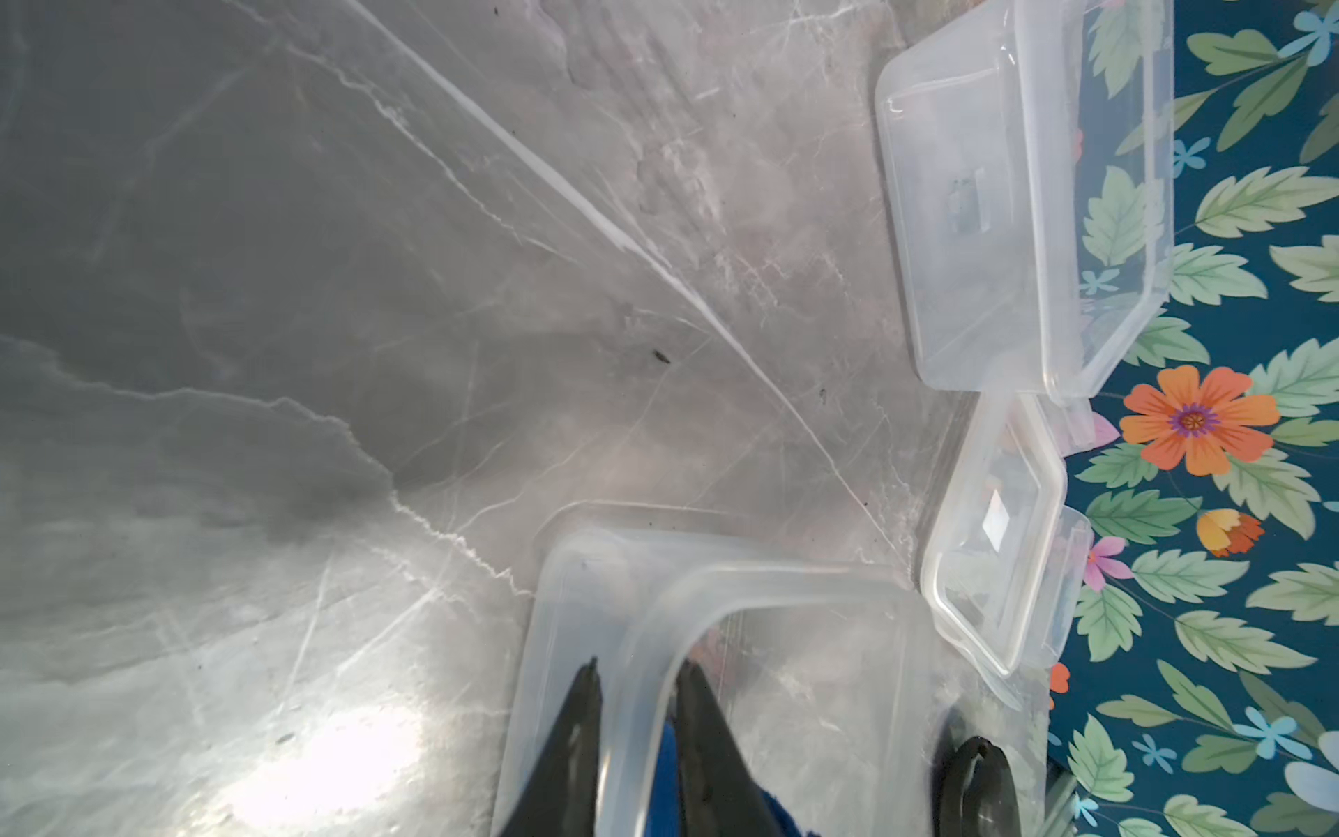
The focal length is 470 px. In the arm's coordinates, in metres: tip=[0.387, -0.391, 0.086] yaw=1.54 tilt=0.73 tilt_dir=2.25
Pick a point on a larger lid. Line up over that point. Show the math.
Larger lid: at (999, 536)
Going straight down, the gripper lands at: (533, 589)
Error right in the image ≈ 0.347 m
Error up in the image ≈ -0.031 m (measured parallel to the ground, though from here the point appears above the landing spot)
Image right, in the arm's axes = (cos(yaw), sin(yaw)) = (cos(1.54), sin(1.54)) = (0.031, 1.000)
Image up, in the arm's axes = (-sin(yaw), cos(yaw)) = (-1.000, 0.031)
Move = error right * image right + error up * image up = 0.347 * (0.031, 1.000) + (-0.031) * (-1.000, 0.031) = (0.042, 0.346) m
Target = tip + move = (0.387, -0.391) + (0.042, 0.346) = (0.429, -0.045) m
Distance to move = sqrt(0.042^2 + 0.346^2) = 0.349 m
Lined up already (within 0.02 m)? 0.349 >= 0.02, so no
